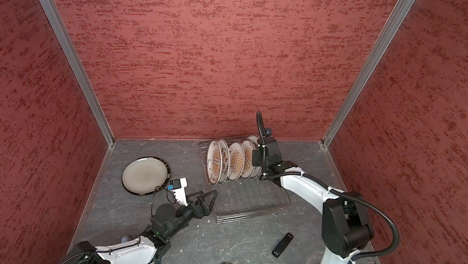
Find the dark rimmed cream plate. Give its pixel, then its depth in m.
(144, 176), 1.062 m
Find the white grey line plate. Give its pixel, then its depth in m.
(144, 175), 1.063 m
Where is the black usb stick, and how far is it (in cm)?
(277, 251), 83.7 cm
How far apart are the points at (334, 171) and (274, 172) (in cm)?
67.7
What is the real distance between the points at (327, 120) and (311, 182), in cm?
73.9
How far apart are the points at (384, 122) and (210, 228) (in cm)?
80.5
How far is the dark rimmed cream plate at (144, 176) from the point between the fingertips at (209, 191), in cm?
40.7
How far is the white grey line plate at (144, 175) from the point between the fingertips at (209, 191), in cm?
40.8
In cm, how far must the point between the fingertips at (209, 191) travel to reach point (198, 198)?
10.3
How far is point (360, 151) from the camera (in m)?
1.01
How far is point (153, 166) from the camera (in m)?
1.10
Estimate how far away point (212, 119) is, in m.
1.17
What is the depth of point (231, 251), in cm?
86.3
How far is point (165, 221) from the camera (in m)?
0.62
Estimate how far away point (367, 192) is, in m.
0.96
